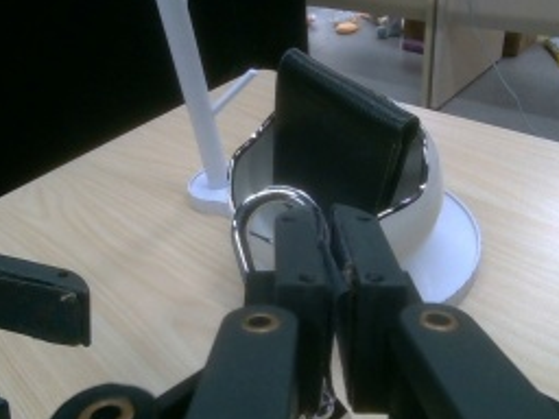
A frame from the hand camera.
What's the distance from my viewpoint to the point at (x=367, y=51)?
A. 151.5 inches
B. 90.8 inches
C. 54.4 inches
B.

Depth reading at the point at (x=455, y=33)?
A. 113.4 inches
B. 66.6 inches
B.

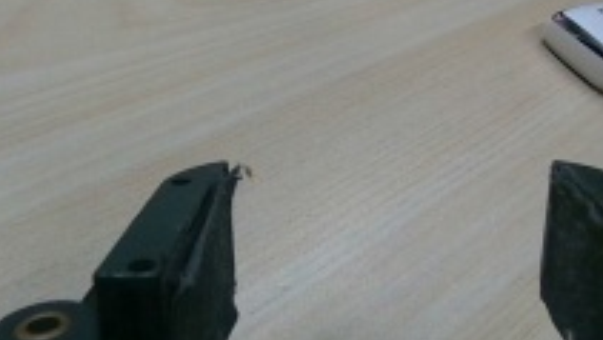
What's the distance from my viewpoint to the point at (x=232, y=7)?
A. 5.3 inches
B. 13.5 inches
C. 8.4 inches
C.

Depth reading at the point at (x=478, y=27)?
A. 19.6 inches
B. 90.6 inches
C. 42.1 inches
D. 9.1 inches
D.

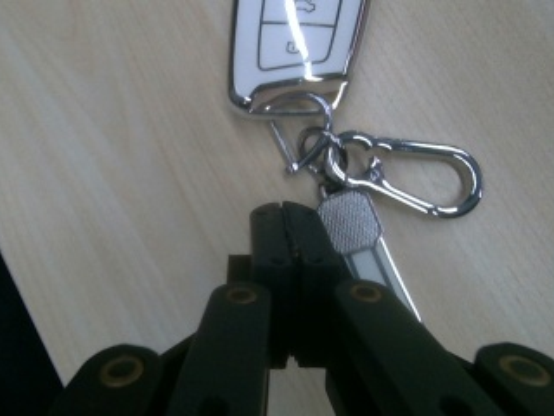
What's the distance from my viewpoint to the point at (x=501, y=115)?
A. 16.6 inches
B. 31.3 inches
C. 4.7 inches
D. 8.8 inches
C.

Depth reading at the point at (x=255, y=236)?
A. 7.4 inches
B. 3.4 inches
B.

